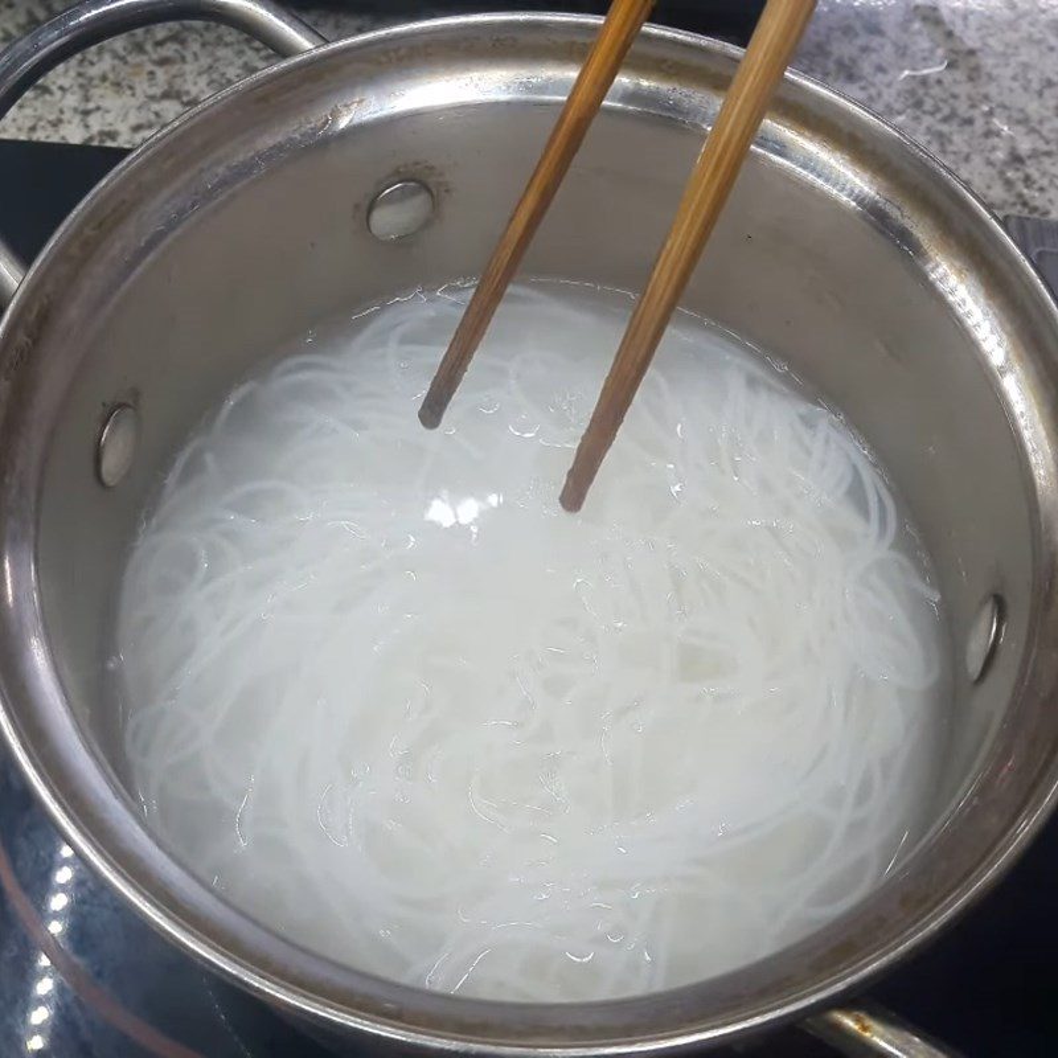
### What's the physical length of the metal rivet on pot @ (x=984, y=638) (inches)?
Approximately 0.7in.

